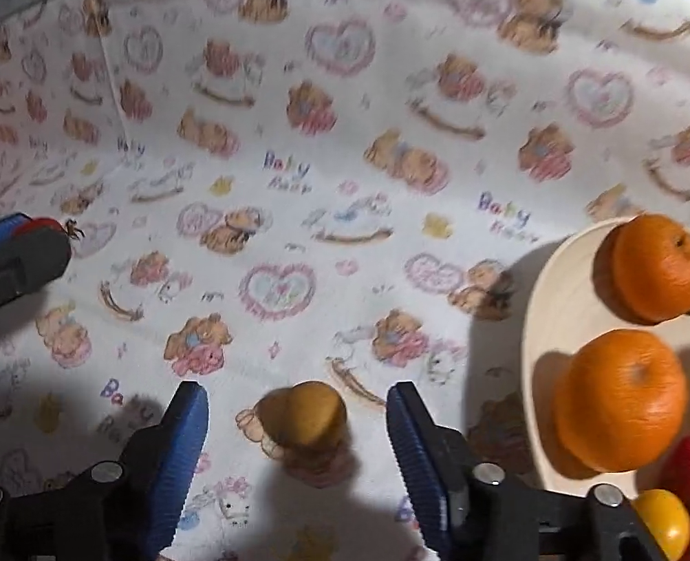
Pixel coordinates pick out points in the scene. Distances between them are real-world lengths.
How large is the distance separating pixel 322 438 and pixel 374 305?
0.229 feet

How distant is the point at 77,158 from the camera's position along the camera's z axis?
295 millimetres

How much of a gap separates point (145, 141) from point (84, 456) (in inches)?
9.00

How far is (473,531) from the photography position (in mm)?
66

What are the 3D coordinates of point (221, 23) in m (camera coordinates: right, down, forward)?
(-0.064, -0.143, 0.196)

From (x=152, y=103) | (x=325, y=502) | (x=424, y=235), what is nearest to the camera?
(x=325, y=502)

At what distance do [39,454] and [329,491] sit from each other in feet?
0.42

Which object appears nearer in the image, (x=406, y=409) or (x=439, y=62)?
(x=406, y=409)

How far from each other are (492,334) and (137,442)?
145 mm

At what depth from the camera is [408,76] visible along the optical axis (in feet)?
0.64

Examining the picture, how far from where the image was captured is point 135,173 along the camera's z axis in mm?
271

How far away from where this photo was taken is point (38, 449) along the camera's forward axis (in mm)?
139

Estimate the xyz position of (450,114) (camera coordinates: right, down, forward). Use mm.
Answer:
(56, -85, 203)

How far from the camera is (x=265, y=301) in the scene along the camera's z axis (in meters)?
0.19

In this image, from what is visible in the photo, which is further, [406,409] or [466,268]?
[466,268]

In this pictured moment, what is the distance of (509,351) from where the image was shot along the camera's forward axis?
0.17 m

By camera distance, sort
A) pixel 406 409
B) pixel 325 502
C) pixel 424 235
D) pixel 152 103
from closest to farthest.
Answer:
pixel 406 409 → pixel 325 502 → pixel 424 235 → pixel 152 103

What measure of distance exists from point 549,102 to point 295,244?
5.89 inches

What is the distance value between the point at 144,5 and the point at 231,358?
216mm

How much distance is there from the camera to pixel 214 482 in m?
0.14

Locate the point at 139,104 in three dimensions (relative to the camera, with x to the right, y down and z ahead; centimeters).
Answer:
(-14.2, -12.5, 25.4)

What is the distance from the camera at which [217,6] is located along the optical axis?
0.622 feet

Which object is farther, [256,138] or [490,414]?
[256,138]
